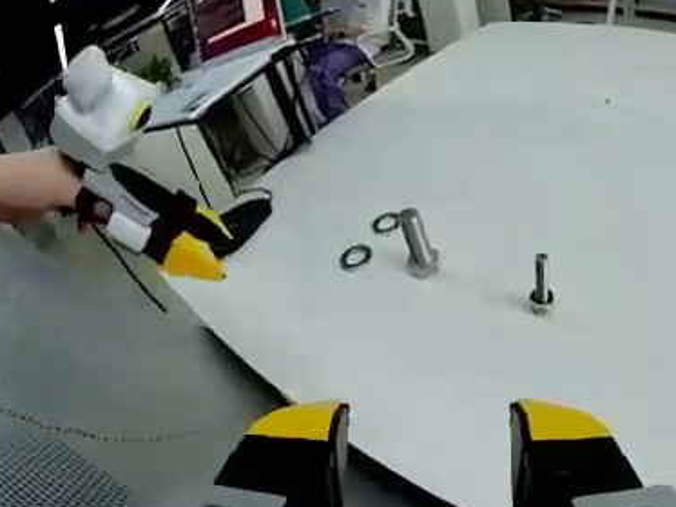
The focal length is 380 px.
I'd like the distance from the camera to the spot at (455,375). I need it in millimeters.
Somewhere near 270 mm.
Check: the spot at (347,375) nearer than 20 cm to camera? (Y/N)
N
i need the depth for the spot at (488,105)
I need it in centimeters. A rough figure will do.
The spot at (488,105) sits about 57 cm away.
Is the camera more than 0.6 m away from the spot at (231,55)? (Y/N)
Y
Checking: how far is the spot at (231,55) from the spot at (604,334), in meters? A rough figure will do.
That's roughly 0.87 m.
